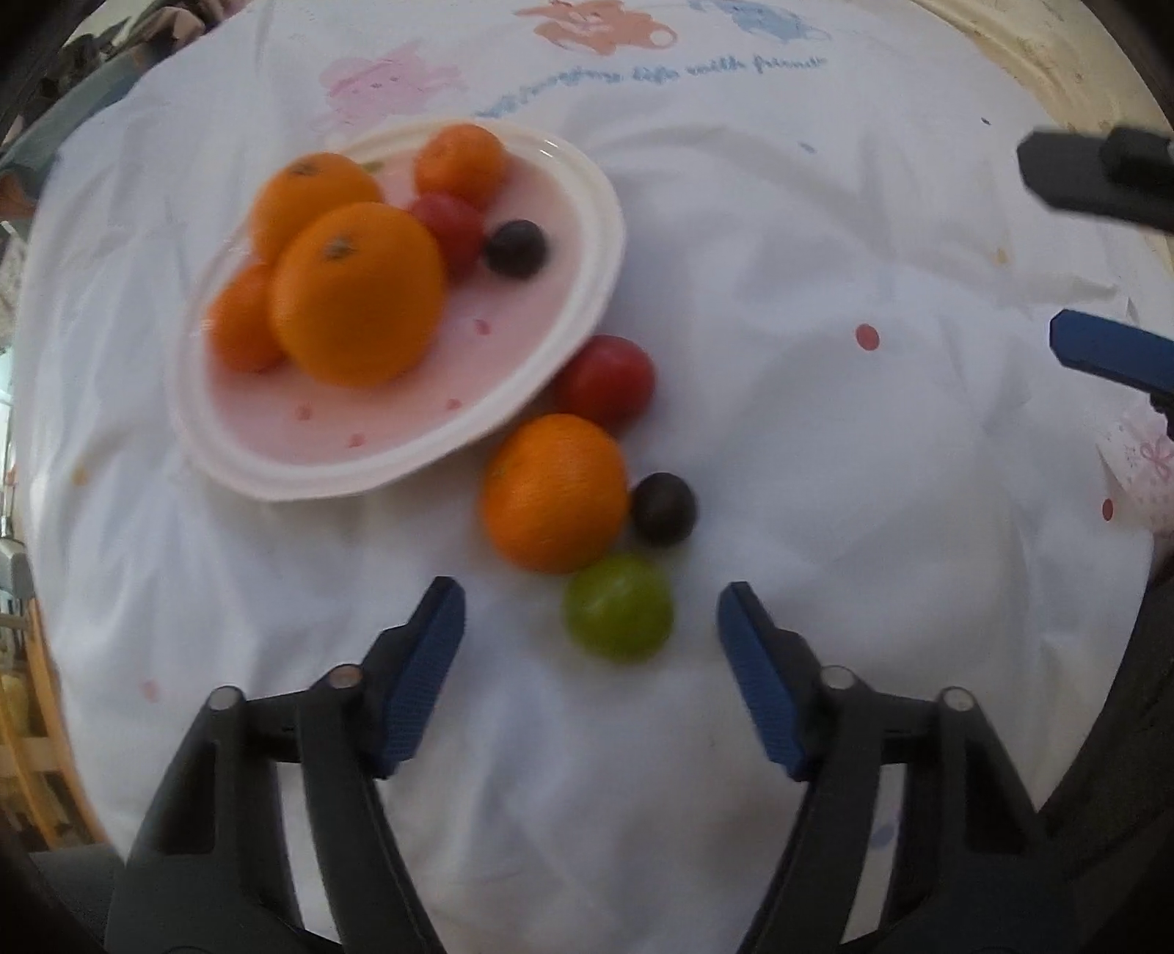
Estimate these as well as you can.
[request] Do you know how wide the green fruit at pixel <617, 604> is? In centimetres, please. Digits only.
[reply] 3
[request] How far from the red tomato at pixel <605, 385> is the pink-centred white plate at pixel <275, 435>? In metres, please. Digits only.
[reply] 0.12
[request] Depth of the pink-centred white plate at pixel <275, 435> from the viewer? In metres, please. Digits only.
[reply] 0.14
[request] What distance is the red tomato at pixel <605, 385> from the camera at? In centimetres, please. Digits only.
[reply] 13
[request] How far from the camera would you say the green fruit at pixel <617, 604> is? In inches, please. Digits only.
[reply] 4
